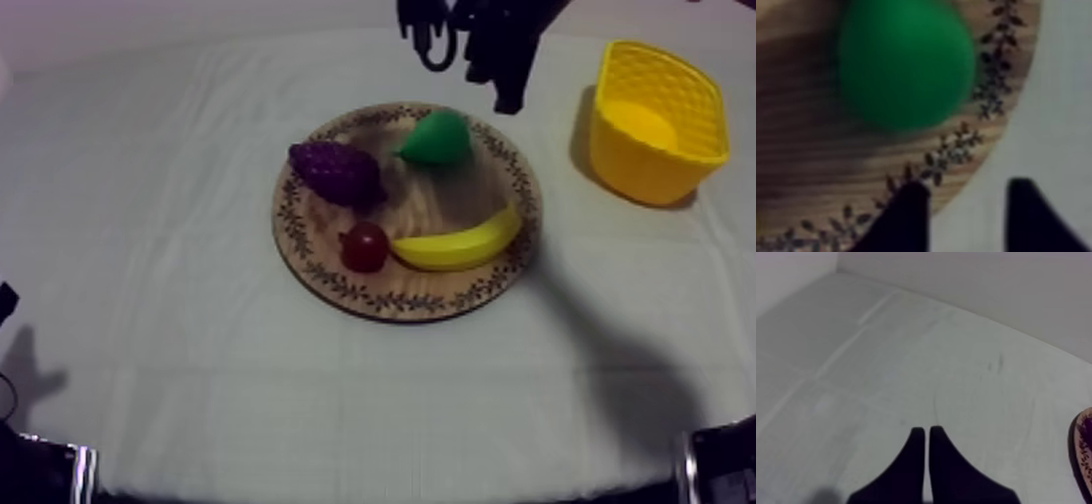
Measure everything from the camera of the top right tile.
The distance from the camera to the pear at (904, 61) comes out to 8.6 inches.
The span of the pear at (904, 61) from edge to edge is 2.7 inches.
